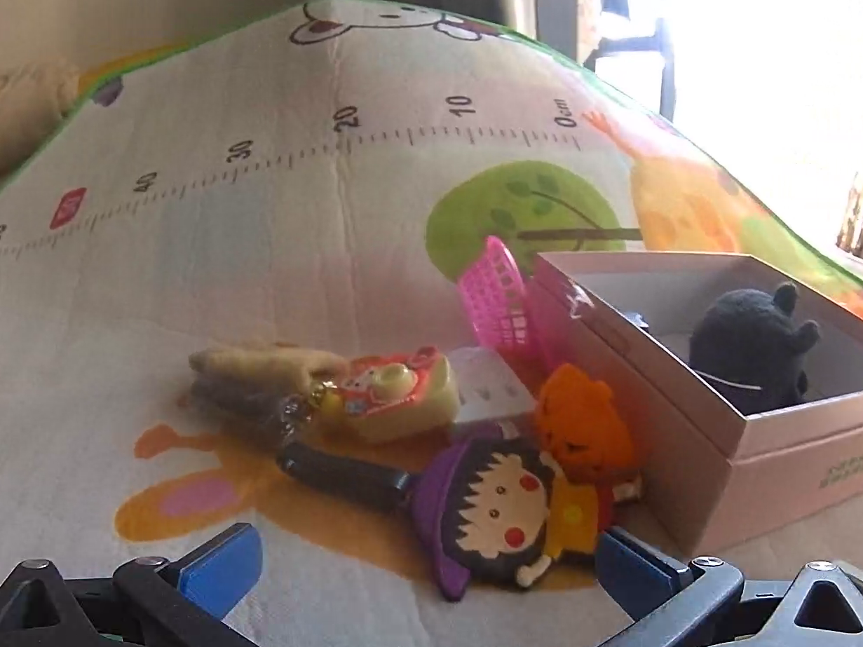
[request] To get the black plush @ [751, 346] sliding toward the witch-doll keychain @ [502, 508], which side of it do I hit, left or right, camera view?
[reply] right
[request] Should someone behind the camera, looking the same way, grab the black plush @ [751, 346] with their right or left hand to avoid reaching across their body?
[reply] right
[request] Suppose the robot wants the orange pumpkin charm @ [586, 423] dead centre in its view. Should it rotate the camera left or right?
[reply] right
